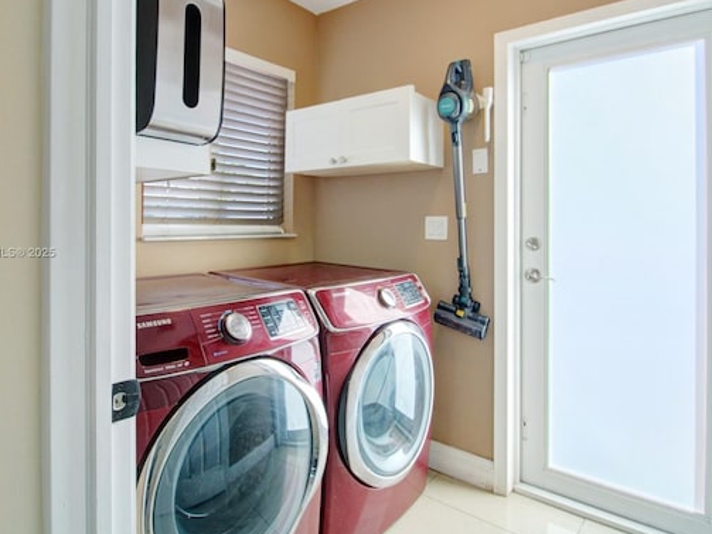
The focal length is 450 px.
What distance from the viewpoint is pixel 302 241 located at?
106 inches

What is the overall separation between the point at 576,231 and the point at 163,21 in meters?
1.82

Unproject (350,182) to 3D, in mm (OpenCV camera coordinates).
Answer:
(-38, -498, 2595)

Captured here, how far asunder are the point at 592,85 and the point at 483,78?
46 centimetres

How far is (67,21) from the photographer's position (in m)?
0.55

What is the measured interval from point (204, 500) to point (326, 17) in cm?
261

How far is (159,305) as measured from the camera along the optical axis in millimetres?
1196

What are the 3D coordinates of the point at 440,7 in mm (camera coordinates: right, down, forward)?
(424, -1308, 2244)

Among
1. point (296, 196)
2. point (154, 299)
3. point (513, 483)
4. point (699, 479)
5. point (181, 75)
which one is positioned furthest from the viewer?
point (296, 196)

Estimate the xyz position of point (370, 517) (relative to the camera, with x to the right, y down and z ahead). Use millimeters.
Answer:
(49, 955, 1740)

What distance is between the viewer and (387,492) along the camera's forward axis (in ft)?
5.92

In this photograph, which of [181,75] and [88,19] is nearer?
[88,19]

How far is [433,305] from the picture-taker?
2.32 m

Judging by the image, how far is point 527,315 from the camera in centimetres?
217

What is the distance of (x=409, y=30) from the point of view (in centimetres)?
235

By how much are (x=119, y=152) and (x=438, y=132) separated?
182 cm

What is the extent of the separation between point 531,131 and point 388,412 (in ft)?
4.68

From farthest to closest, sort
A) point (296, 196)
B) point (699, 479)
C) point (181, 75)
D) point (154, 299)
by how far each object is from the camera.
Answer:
point (296, 196) → point (699, 479) → point (154, 299) → point (181, 75)

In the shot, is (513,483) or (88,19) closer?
(88,19)

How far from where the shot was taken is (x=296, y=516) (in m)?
1.41

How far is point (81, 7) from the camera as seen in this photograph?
562mm

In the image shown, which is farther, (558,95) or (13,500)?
(558,95)

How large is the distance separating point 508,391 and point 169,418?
159cm
